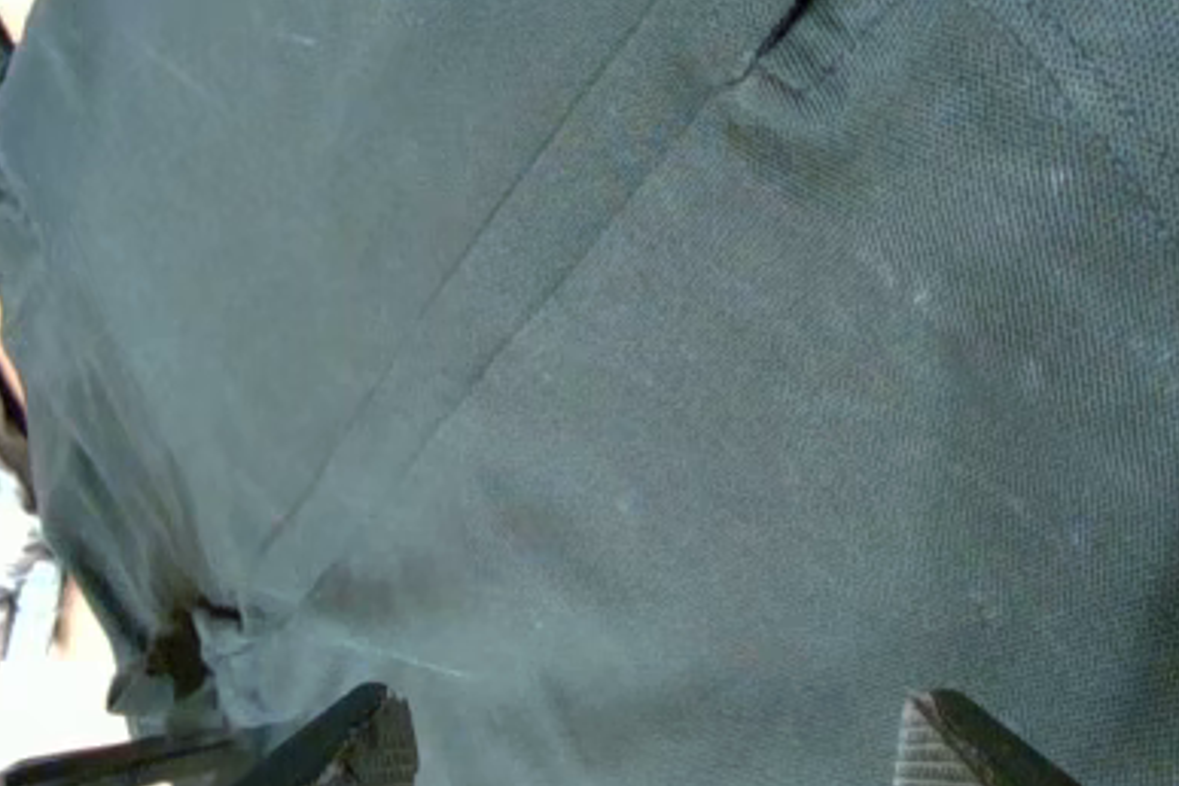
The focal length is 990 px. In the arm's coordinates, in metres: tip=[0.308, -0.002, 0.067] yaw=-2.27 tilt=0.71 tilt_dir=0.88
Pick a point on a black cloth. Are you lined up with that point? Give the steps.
Black cloth: pixel (772, 278)
Where the gripper would land if it went straight down: (994, 448)
Error right in the picture ≈ -0.043 m
Error up in the picture ≈ 0.016 m
Picture right, in the arm's axes = (cos(yaw), sin(yaw)) = (cos(-2.27), sin(-2.27)) = (-0.644, -0.765)
Picture up, in the arm's axes = (-sin(yaw), cos(yaw)) = (0.765, -0.644)
Move = error right × picture right + error up × picture up = -0.043 × (-0.644, -0.765) + 0.016 × (0.765, -0.644) = (0.040, 0.023) m
Target = tip + move = (0.308, -0.002) + (0.040, 0.023) = (0.348, 0.021) m
Length of the move = √(0.040² + 0.023²) = 0.046 m
Lined up (within 0.02 m)? 0.046 ≥ 0.02, so no
